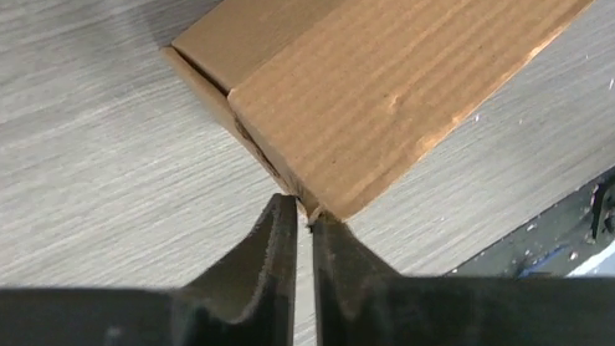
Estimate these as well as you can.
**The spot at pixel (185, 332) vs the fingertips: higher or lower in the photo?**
lower

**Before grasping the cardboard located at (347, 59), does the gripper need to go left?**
no

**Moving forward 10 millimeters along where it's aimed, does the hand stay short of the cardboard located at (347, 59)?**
yes

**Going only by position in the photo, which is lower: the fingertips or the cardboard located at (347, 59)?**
the fingertips

